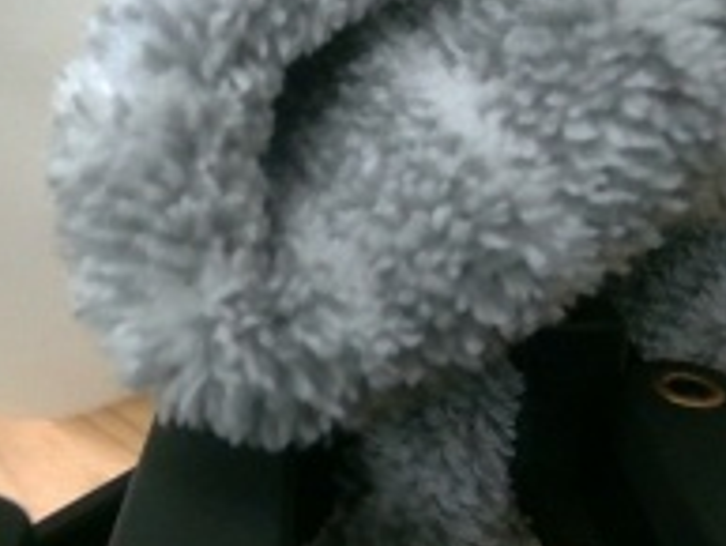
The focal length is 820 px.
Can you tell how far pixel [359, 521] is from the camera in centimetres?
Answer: 8 centimetres
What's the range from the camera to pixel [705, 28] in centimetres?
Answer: 6 centimetres
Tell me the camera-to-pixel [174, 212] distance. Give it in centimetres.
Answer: 6 centimetres
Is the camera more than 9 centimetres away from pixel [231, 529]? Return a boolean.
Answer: False
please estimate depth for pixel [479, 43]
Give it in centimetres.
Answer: 6 centimetres
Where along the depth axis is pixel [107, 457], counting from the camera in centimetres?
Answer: 15 centimetres
